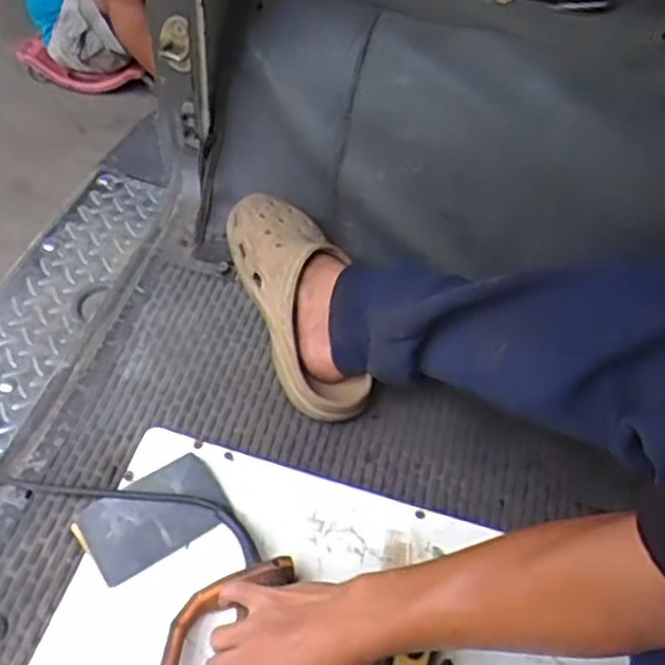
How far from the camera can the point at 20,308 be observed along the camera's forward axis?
959 mm

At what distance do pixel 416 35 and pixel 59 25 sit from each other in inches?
79.77

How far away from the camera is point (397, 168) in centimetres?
79.7

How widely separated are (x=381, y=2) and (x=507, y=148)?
207 millimetres

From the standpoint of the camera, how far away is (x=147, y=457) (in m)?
0.683

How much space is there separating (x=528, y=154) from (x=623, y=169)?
89 millimetres

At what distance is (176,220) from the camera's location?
0.927m

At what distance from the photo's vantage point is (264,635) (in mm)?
513

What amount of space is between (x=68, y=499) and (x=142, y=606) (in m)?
0.117

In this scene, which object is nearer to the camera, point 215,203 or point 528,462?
point 528,462

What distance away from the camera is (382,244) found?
0.858m

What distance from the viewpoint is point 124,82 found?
255.2 centimetres

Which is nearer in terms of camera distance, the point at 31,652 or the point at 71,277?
the point at 31,652

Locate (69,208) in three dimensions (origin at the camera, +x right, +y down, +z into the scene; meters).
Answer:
(-0.382, -0.181, 1.093)

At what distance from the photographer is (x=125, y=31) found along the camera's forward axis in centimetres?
227.0

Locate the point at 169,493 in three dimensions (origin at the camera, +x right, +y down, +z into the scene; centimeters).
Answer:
(-13.9, 13.8, 65.3)

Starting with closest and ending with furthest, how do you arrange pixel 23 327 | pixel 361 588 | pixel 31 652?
pixel 361 588, pixel 31 652, pixel 23 327

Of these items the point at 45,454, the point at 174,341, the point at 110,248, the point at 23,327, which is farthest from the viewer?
the point at 110,248

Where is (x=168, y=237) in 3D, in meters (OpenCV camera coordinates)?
(-0.196, -0.114, 0.910)

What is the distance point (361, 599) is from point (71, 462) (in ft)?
1.052

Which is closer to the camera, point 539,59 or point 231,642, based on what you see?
point 231,642

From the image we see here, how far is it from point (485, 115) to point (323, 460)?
1.196 feet

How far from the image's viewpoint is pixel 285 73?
0.800 meters
